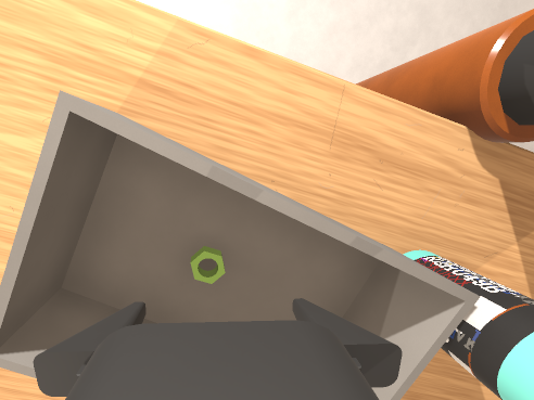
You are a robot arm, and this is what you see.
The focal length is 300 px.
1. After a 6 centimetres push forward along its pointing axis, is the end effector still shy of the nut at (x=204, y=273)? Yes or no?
yes
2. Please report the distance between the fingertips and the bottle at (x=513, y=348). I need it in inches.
approx. 6.3 inches
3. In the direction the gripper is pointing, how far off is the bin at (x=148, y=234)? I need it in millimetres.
approx. 85 millimetres
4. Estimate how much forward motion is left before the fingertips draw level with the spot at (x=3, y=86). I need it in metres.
approx. 0.083 metres
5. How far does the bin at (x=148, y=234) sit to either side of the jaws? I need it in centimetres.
left: 5.8 centimetres
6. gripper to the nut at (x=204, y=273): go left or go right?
left
